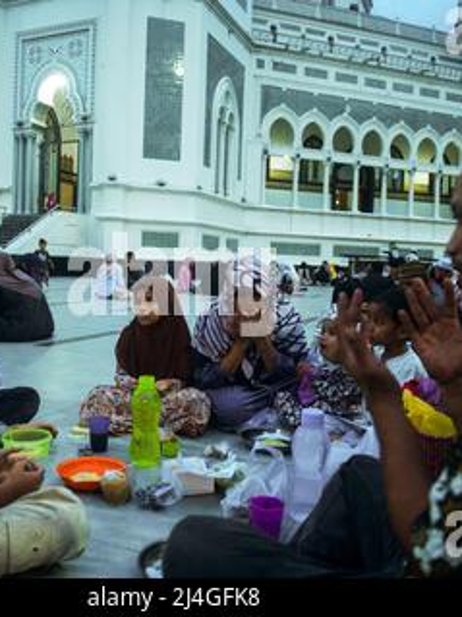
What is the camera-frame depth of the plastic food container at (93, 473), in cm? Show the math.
Edge pixels: (55, 471), (127, 468)
Real span across the line of sight ≈ 29.7 cm
Span in the image = √((127 - 55)² + (471 - 468)²) = 72 px
Focal length ≈ 660 px
Distance from the camera = focal length · real span / span in the image = 660 · 29.7 / 72 = 272.2 cm
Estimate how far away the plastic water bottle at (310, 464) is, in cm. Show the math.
Edge pixels: (313, 407), (300, 522)
Real span across the line of sight ≈ 40.3 cm
Span in the image = √((313 - 300)² + (522 - 407)²) = 116 px
Distance from the camera = focal length · real span / span in the image = 660 · 40.3 / 116 = 229.3 cm
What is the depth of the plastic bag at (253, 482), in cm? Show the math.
Edge pixels: (274, 448), (231, 516)
Real span across the line of sight ≈ 28.0 cm
Span in the image = √((274 - 231)² + (516 - 448)²) = 80 px
Distance from the camera = focal length · real span / span in the image = 660 · 28.0 / 80 = 231.0 cm
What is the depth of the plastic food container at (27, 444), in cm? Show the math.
Edge pixels: (1, 438), (51, 445)
Real span across the line of sight ≈ 23.0 cm
Span in the image = √((51 - 1)² + (445 - 438)²) = 50 px
Distance from the camera = focal length · real span / span in the image = 660 · 23.0 / 50 = 303.6 cm
